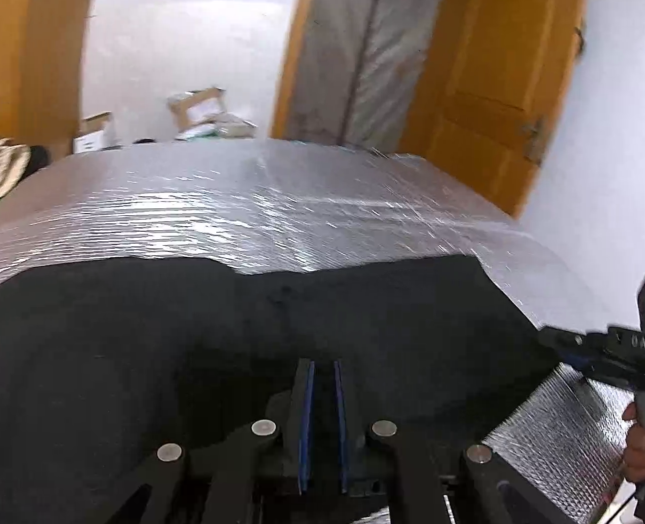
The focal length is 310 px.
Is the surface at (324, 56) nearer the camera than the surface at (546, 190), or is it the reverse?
the surface at (546, 190)
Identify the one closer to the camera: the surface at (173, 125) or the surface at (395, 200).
the surface at (395, 200)
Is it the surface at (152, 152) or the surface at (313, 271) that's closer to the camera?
the surface at (313, 271)
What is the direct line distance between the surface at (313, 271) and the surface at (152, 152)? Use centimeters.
approximately 41.3 cm
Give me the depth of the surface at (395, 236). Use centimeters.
approximately 34.0 cm
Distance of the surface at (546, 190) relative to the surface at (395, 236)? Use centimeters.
approximately 90.8 cm
